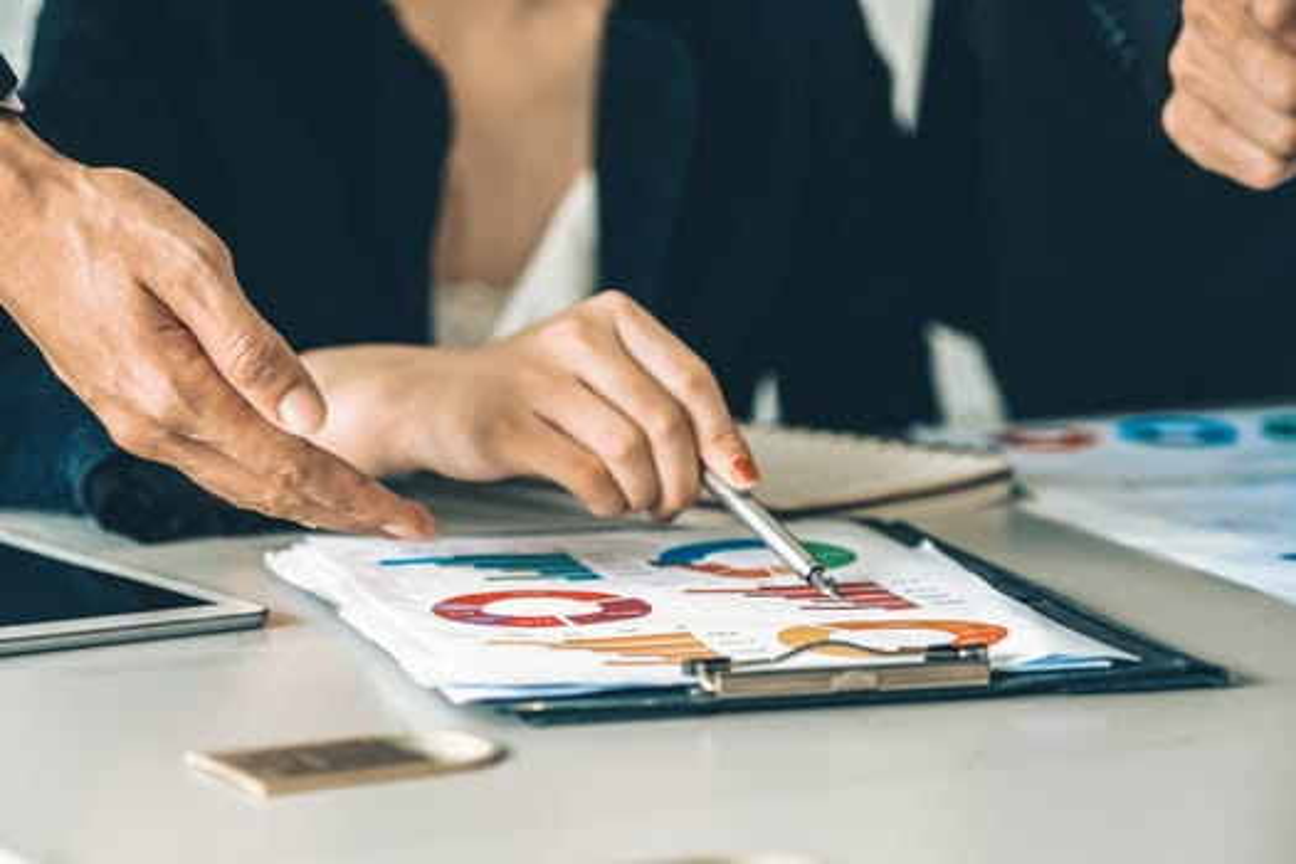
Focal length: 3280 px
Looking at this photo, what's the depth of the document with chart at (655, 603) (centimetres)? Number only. 105.5
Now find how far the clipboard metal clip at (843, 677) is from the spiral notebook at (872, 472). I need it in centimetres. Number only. 38.9
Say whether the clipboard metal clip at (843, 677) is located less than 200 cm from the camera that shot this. Yes
